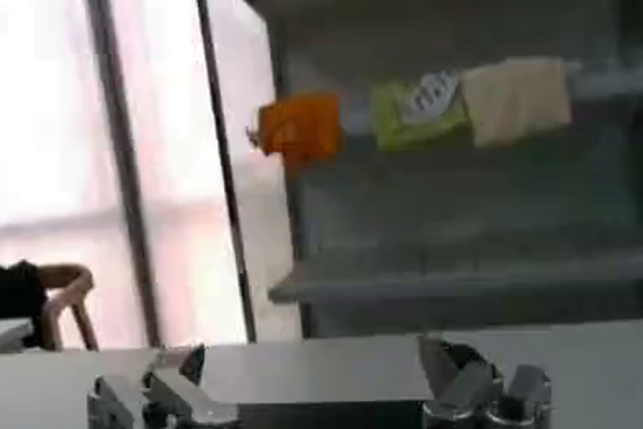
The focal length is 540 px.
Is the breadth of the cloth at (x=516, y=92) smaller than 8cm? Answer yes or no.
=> No
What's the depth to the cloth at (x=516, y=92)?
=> 107.6cm
